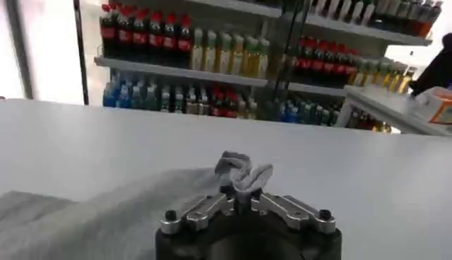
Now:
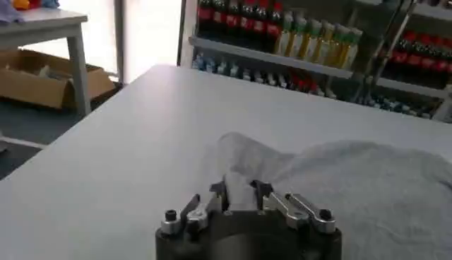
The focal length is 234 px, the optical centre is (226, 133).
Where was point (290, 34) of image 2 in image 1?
[202, 49]
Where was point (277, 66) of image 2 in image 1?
[196, 80]
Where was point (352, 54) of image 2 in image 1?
[264, 63]
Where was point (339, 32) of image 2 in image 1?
[248, 43]
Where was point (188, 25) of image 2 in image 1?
[91, 45]
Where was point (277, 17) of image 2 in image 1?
[186, 32]
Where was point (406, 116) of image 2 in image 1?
[288, 125]
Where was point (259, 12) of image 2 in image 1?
[167, 28]
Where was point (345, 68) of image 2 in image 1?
[260, 77]
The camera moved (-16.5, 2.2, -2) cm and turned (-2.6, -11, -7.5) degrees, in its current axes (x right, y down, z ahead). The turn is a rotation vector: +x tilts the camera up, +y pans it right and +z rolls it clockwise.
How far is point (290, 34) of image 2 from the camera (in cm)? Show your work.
Same point in image 1: (202, 49)
Lens distortion: small
Without the rotation = (202, 49) rotated by (2.6, 11, 7.5) degrees = (259, 37)
Parallax in x = 259 - 290 = -31 px
Pixels from centre = 259 - 226 = 33 px
Depth = (focal length × move right - pixels from centre × move ahead) / parallax = (234 × (-16.5) - 33 × (-2)) / (-31) = (-3861 - (-66)) / (-31) = -3795 / (-31) = 122.4 cm
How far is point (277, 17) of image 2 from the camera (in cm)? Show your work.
Same point in image 1: (186, 32)
Lens distortion: small
Without the rotation = (186, 32) rotated by (2.6, 11, 7.5) degrees = (245, 19)
Parallax in x = 245 - 277 = -32 px
Pixels from centre = 245 - 226 = 19 px
Depth = (focal length × move right - pixels from centre × move ahead) / parallax = (234 × (-16.5) - 19 × (-2)) / (-32) = (-3861 - (-38)) / (-32) = -3823 / (-32) = 119.5 cm
